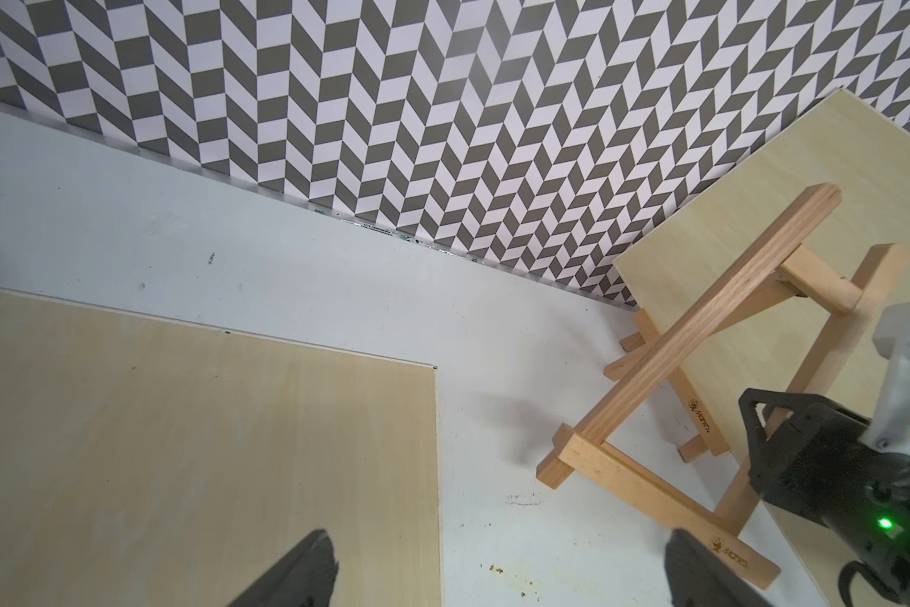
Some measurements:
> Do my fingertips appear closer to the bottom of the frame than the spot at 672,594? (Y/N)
N.
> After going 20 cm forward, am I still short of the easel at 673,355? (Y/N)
N.
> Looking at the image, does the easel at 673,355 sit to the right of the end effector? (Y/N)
Y.
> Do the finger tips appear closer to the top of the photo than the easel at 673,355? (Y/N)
N.
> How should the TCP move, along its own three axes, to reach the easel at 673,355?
Right 14.9 cm, down 4.5 cm and forward 16.3 cm.
